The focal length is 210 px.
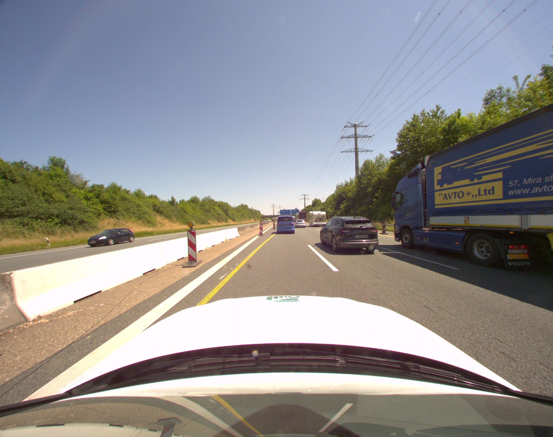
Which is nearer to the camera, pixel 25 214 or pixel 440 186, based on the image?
pixel 440 186

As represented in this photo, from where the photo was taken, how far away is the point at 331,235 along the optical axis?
32.4 feet

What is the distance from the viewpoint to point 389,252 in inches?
355

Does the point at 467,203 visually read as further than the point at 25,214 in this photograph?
No

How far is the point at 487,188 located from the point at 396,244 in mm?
5913

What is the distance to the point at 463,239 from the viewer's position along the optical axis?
23.0 feet

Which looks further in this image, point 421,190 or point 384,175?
point 384,175

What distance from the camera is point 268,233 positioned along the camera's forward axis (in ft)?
71.2

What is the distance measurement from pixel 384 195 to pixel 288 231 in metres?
24.1

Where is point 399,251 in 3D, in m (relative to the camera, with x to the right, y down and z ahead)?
(5.33, 1.50, 9.27)

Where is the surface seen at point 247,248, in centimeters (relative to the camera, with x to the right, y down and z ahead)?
(-170, 159, 1056)

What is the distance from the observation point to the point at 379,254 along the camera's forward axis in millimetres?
8374

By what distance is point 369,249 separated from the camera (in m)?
9.24

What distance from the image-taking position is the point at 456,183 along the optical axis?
283 inches

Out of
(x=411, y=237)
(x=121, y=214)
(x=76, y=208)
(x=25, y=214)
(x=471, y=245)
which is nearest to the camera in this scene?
(x=471, y=245)

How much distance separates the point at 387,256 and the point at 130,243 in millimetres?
20287

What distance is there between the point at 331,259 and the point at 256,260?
9.11 feet

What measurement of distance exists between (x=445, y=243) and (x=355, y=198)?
45235 millimetres

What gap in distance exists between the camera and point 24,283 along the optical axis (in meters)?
3.36

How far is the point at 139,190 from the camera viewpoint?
178ft

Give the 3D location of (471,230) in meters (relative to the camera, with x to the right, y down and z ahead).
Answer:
(6.97, 0.46, 7.54)

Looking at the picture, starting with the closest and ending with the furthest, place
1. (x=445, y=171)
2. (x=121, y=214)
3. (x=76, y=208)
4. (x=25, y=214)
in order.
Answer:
(x=445, y=171), (x=25, y=214), (x=76, y=208), (x=121, y=214)

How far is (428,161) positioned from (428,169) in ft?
2.27
